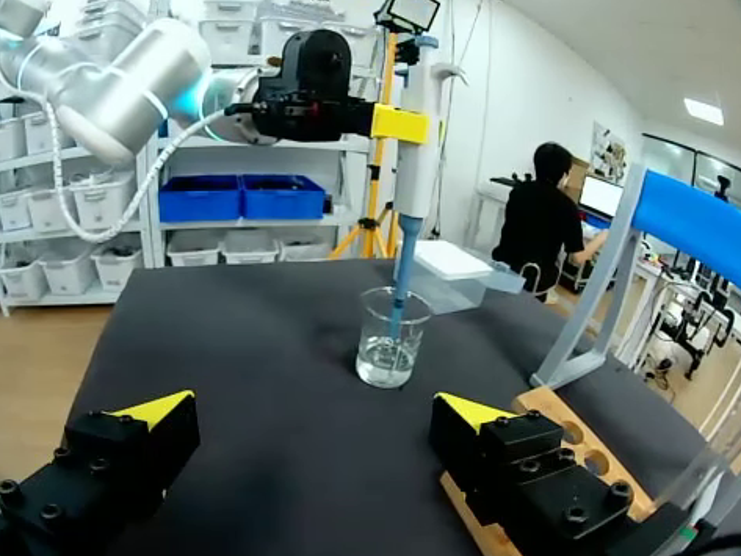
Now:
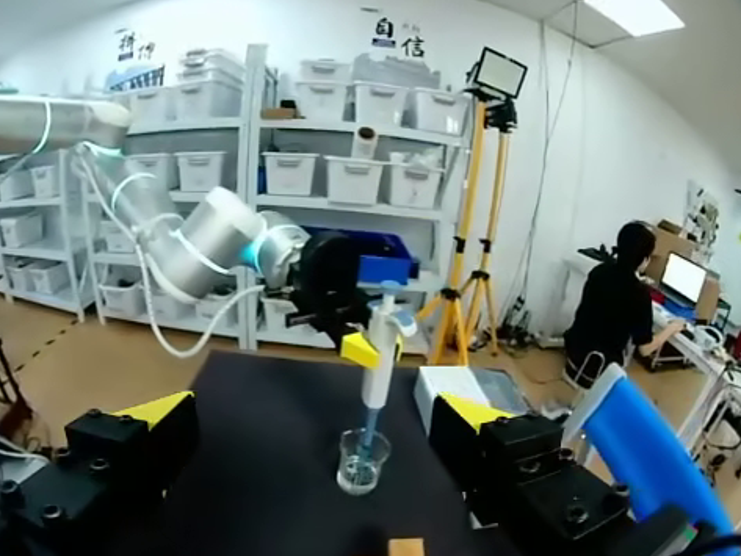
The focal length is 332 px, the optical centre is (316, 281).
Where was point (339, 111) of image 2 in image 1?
[244, 47]
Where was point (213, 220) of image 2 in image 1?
[161, 45]
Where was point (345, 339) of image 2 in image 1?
[382, 111]
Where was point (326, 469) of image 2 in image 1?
[338, 365]
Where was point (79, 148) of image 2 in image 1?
out of view
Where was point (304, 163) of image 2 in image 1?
hidden
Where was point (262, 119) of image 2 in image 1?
hidden
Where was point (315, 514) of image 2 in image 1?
[357, 428]
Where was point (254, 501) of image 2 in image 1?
[258, 436]
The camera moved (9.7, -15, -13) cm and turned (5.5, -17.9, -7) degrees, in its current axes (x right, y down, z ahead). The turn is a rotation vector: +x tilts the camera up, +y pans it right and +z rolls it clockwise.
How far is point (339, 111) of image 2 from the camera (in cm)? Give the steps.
Match in image 1: (244, 47)
Lens distortion: too large to triangulate
Estimated depth ~ 159.6 cm
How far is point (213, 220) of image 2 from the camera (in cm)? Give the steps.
Match in image 1: (161, 45)
Lens distortion: too large to triangulate
Estimated depth ~ 43.1 cm
